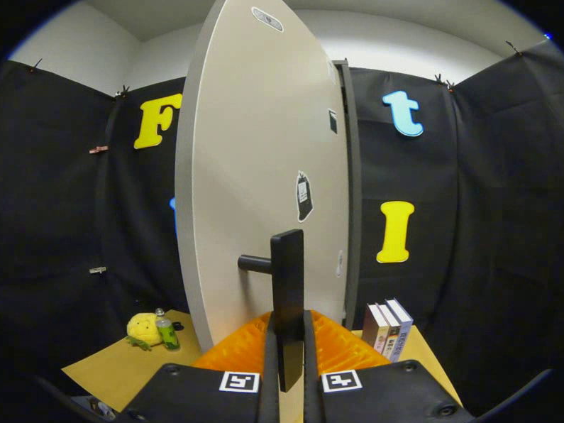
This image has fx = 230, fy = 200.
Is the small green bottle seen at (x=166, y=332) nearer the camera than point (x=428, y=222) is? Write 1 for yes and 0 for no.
1
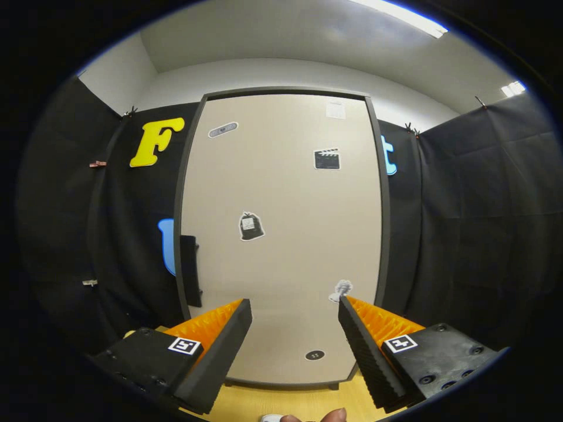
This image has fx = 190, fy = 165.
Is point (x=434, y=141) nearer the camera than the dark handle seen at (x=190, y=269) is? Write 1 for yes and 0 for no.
0
